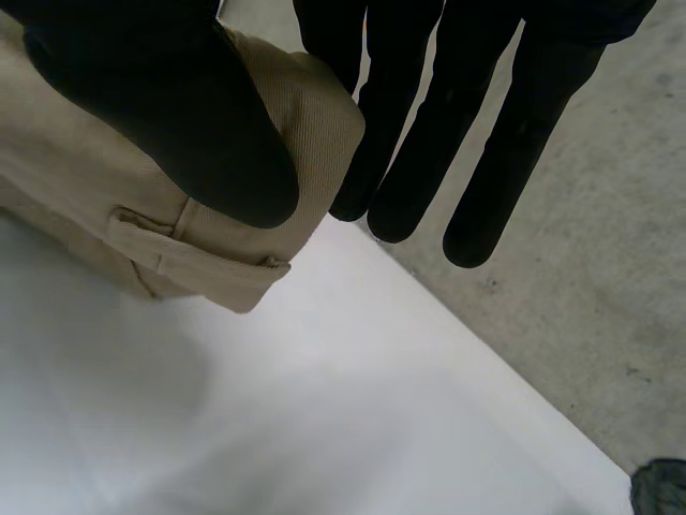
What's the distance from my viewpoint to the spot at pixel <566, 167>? around 56.6 cm
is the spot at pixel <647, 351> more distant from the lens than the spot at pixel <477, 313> no
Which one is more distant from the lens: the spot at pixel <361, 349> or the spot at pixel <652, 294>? the spot at pixel <652, 294>
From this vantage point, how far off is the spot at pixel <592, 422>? around 56.2 cm
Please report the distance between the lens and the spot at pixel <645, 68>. around 51.4 cm
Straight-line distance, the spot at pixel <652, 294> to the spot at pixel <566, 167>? around 19.2 cm
